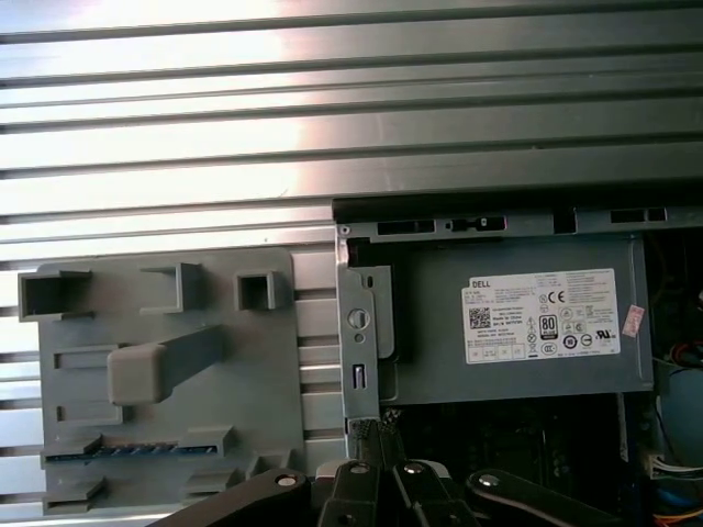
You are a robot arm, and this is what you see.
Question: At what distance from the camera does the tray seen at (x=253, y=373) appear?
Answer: approx. 36.5 cm

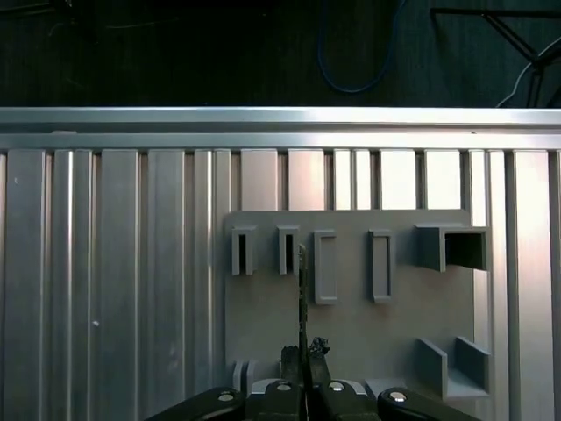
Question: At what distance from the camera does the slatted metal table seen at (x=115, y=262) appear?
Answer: approx. 29.0 cm

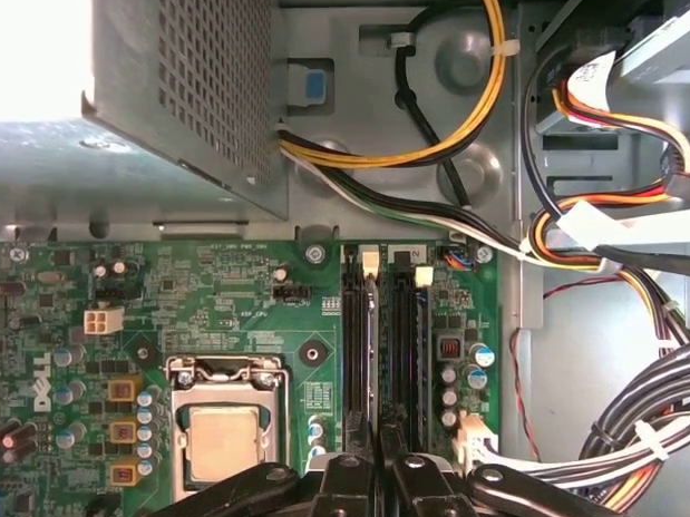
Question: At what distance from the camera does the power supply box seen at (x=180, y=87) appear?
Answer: approx. 7.9 cm

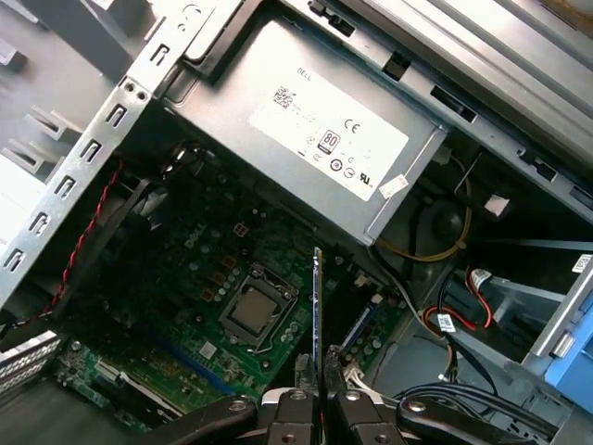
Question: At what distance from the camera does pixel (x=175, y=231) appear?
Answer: approx. 34.0 cm

